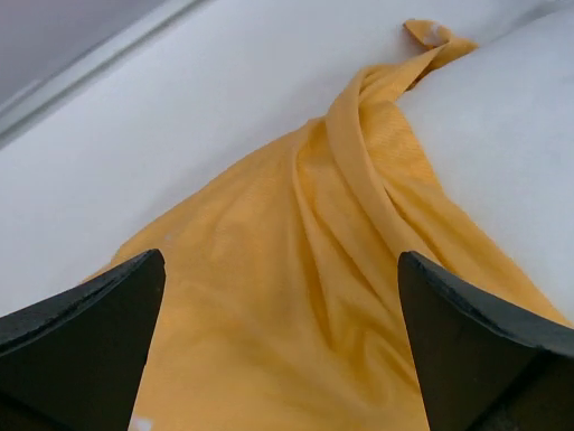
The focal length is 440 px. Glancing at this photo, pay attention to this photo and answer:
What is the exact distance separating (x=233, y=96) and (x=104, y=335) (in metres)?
0.42

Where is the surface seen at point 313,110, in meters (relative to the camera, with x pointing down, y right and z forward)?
(-0.117, 0.030, 0.480)

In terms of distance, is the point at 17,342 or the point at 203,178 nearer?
the point at 17,342

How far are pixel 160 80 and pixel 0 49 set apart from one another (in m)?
0.16

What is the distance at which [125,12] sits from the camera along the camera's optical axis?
1.595 feet

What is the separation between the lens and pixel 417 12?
0.48m

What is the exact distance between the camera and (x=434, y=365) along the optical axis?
10.9cm

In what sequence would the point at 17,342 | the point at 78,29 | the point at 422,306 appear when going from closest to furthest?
the point at 17,342 → the point at 422,306 → the point at 78,29

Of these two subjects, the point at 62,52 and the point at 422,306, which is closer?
the point at 422,306

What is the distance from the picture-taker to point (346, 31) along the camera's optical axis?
488 millimetres

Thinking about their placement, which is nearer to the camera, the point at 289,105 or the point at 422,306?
the point at 422,306

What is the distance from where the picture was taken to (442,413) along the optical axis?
0.339 ft

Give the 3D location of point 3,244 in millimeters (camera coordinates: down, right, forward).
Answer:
(33, -321, 494)

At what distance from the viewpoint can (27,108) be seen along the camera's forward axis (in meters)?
0.50

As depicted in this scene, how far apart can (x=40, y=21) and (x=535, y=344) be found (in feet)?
1.65

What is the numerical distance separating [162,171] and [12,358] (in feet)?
1.42

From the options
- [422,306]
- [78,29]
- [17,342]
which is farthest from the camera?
[78,29]

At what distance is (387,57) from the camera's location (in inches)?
18.93

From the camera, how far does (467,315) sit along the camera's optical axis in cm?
8.8

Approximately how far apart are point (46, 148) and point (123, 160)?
0.10 m

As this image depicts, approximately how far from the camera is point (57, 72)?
0.50 metres

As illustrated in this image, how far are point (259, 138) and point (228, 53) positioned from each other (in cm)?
10.8

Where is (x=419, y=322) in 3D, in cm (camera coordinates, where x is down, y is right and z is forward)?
(3.1, 3.8, 12.3)
